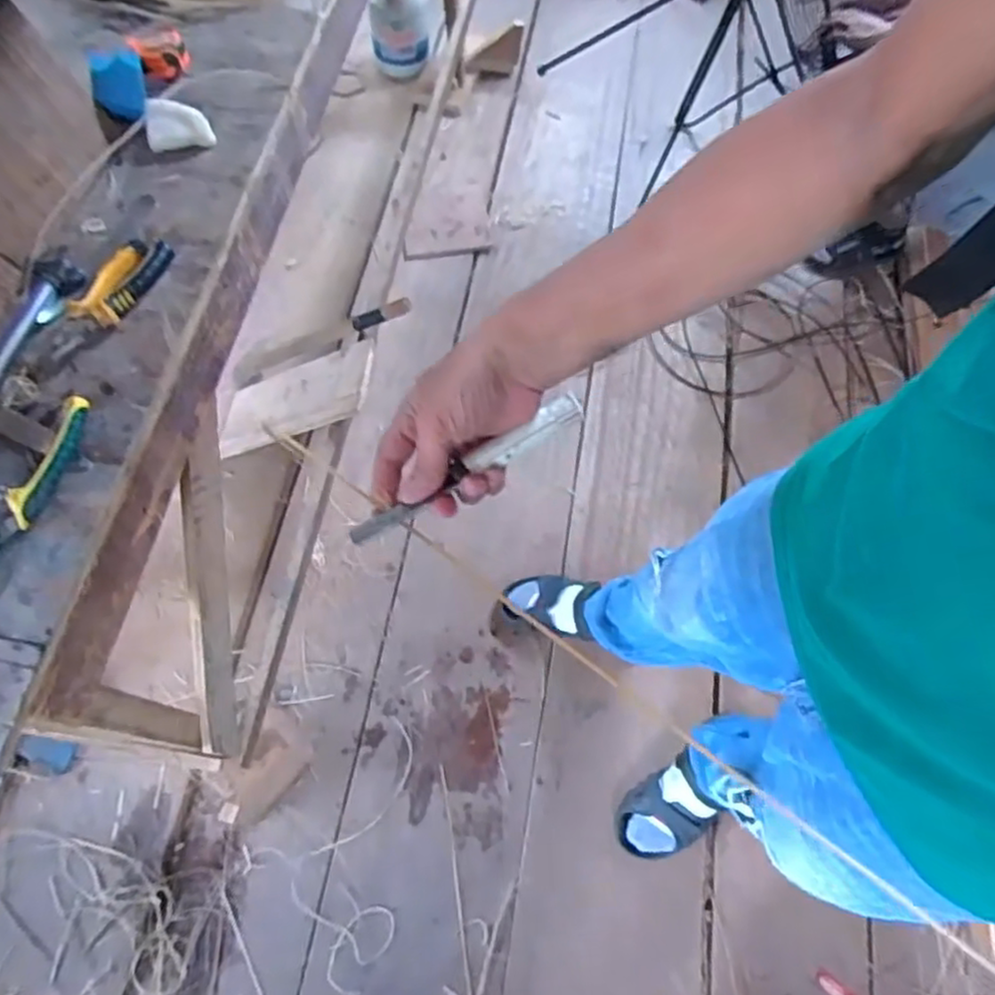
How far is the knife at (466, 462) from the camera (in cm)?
48.9
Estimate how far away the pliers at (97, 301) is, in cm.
67.5
